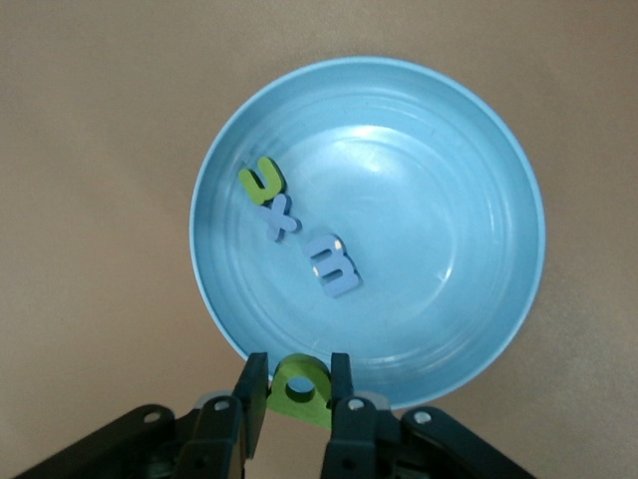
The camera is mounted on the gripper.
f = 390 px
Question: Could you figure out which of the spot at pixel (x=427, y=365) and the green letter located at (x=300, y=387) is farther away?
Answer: the spot at pixel (x=427, y=365)

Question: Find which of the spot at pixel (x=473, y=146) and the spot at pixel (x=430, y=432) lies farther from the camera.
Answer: the spot at pixel (x=473, y=146)

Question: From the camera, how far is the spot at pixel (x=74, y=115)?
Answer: approx. 271mm

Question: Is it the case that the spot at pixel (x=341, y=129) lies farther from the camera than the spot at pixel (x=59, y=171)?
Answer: nope

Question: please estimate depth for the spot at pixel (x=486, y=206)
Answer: approx. 213mm

